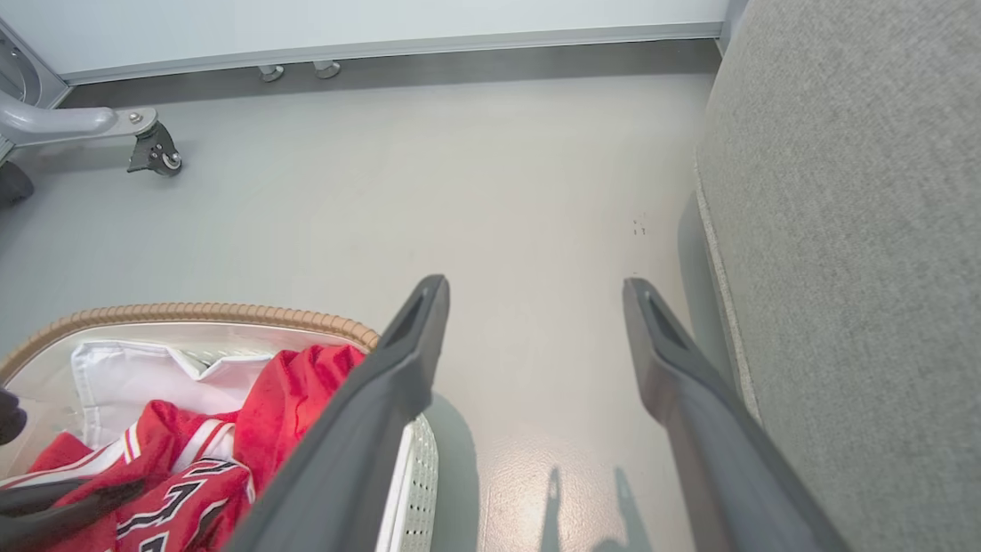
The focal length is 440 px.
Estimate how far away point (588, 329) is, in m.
0.400
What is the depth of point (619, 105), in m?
0.553
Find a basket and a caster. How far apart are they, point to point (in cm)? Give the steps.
Basket: pixel (213, 331), depth ~ 28.7 cm
Caster: pixel (153, 153), depth ~ 53.0 cm
Offset across the image ~ 30.6 cm
Depth offset = 53.0 - 28.7 = 24.3 cm
Straight-line distance = sqrt(offset across the image**2 + depth offset**2) = sqrt(30.6**2 + 24.3**2) = 39.1 cm
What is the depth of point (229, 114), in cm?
62.5
